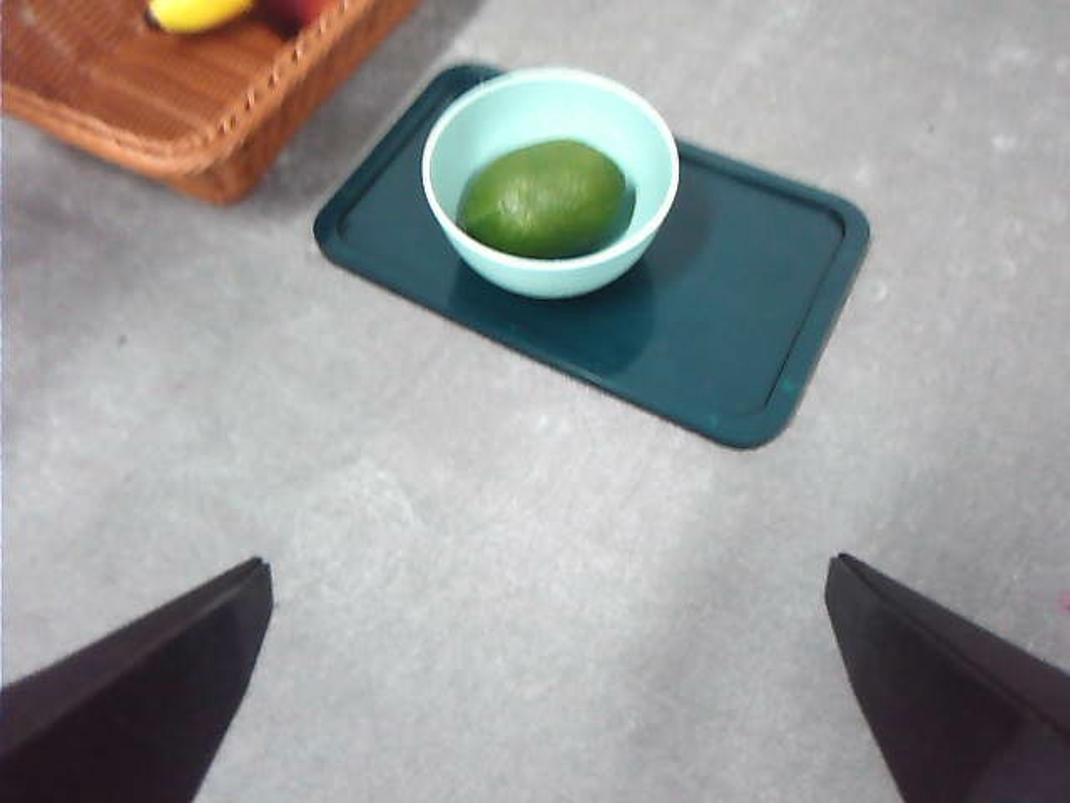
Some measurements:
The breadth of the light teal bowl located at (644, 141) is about 0.119 meters.
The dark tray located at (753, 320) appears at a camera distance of 0.382 meters.
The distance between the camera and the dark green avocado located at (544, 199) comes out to 0.351 meters.
